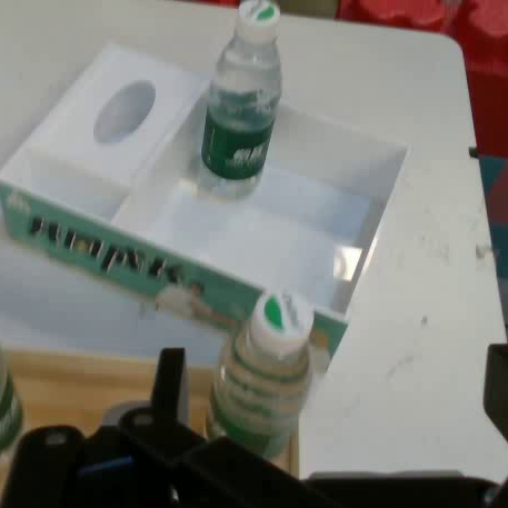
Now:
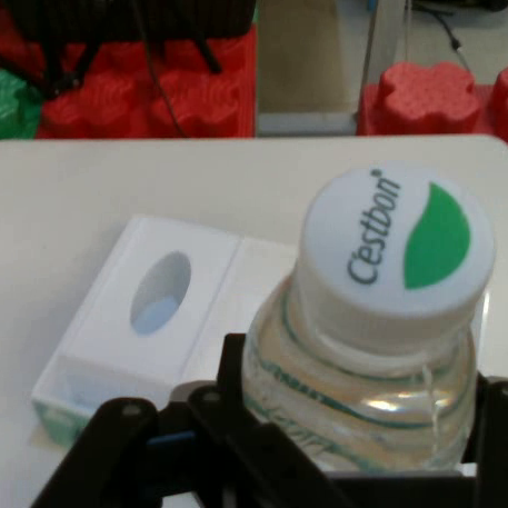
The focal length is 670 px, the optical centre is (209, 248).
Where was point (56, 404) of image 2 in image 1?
[18, 187]
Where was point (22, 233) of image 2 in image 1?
[1, 61]
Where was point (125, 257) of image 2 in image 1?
[95, 79]
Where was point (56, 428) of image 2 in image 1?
[15, 217]
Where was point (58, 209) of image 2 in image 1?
[37, 44]
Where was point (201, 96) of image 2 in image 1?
out of view
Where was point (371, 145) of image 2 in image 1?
[338, 29]
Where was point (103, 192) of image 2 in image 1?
[82, 36]
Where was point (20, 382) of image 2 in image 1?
out of view
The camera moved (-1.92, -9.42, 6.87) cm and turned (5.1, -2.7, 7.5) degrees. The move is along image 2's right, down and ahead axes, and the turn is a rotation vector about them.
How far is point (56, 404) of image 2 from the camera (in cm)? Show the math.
Same point in image 1: (18, 187)
Lens distortion: small
Corrected for the turn = (18, 187) rotated by (-5.1, 2.7, -7.5) degrees = (50, 270)
Disparity in y = 270 - 404 = -134 px
Pixels from centre = 270 - 248 = 22 px
Depth = (focal length * move down - pixels from centre * move ahead) / disparity = (670 * (-9.42) - 22 * 6.87) / (-134) = (-6311.4 - 151.14) / (-134) = -6462.54 / (-134) = 48.2 cm
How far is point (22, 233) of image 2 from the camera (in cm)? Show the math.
Same point in image 1: (1, 61)
Lens distortion: small
Corrected for the turn = (1, 61) rotated by (-5.1, 2.7, -7.5) degrees = (21, 151)
Disparity in y = 151 - 233 = -82 px
Pixels from centre = 151 - 248 = -97 px
Depth = (focal length * move down - pixels from centre * move ahead) / disparity = (670 * (-9.42) - (-97) * 6.87) / (-82) = (-6311.4 - (-666.39)) / (-82) = -5645.01 / (-82) = 68.8 cm
